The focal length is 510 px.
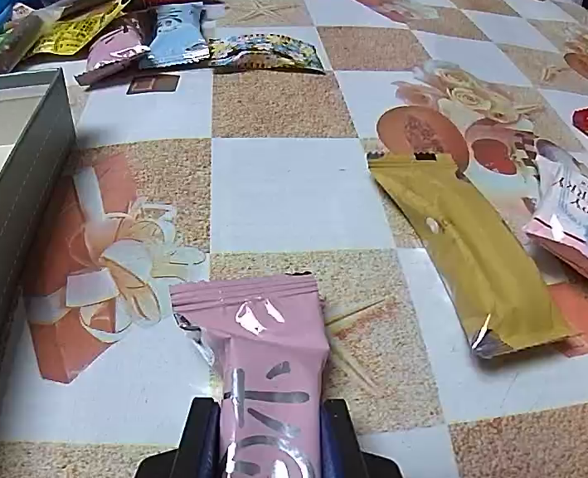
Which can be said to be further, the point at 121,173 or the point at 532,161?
the point at 532,161

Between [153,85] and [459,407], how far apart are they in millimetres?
199

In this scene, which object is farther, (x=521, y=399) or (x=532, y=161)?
(x=532, y=161)

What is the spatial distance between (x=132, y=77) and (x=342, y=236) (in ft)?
0.49

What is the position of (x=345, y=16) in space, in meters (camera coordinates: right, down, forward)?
(0.036, -0.151, 0.321)

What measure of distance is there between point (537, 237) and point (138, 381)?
0.13 meters

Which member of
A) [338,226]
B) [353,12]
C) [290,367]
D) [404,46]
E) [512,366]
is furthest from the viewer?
[353,12]

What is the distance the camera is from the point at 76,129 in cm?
21.2

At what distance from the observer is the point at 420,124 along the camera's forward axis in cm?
22.7

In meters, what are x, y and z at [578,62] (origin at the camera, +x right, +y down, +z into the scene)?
(0.208, -0.133, 0.317)

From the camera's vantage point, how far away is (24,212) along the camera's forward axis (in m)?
0.15

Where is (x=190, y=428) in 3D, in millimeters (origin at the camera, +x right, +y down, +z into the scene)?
(-22, 40, 101)

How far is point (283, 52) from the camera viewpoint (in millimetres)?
254

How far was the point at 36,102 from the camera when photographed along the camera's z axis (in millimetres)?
189

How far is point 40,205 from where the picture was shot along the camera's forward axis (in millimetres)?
165

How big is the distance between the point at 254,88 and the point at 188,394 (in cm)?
16.1

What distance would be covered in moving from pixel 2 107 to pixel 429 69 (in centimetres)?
21.9

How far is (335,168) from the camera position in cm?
19.9

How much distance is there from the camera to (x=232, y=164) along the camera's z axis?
0.20 m

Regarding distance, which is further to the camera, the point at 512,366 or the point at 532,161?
the point at 532,161

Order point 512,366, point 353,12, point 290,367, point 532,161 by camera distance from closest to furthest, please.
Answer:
point 290,367 → point 512,366 → point 532,161 → point 353,12

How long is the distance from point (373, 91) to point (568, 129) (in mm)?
109

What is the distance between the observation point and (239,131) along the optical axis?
0.698 feet
